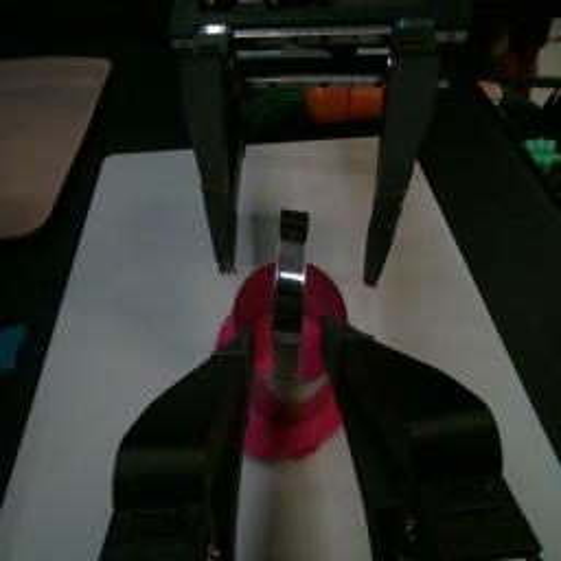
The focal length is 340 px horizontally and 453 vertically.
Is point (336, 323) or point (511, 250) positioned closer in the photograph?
point (336, 323)

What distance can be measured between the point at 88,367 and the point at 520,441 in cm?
24.3

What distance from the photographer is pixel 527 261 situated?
9.66 inches

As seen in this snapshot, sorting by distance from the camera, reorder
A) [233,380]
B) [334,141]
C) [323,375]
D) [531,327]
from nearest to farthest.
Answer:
[233,380], [323,375], [531,327], [334,141]

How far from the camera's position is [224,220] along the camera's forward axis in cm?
17.2

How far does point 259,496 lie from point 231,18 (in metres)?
0.170

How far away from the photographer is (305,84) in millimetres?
172

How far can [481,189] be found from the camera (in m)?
0.285

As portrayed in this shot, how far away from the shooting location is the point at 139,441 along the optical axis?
73mm

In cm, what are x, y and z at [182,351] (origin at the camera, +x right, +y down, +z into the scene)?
(-5.9, 3.2, 20.6)

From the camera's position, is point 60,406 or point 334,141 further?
point 334,141

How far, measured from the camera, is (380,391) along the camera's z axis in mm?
86

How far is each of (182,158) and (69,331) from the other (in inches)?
5.79

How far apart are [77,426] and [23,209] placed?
0.500ft

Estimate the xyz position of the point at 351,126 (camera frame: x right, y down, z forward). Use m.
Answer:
(0.067, -0.109, 0.320)

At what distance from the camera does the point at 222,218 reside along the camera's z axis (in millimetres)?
172

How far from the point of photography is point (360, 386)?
9.9cm
